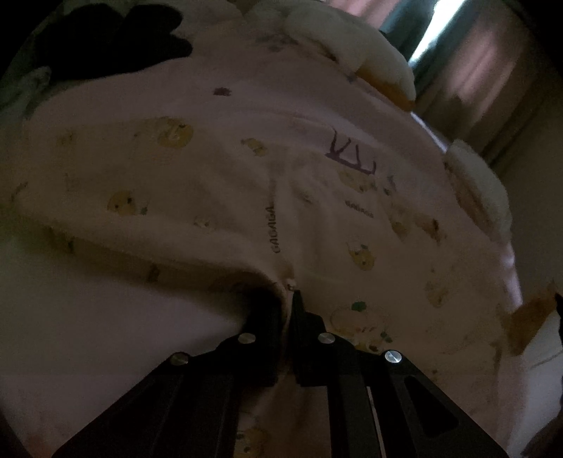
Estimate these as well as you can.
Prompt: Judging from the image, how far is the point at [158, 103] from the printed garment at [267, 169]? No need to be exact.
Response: approximately 13 centimeters

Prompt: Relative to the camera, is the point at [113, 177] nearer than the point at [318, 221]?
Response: yes

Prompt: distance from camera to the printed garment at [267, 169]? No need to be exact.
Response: approximately 15 centimeters

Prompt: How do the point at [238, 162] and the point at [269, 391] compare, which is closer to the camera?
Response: the point at [269, 391]

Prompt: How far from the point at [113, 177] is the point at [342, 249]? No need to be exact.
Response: approximately 15 centimeters

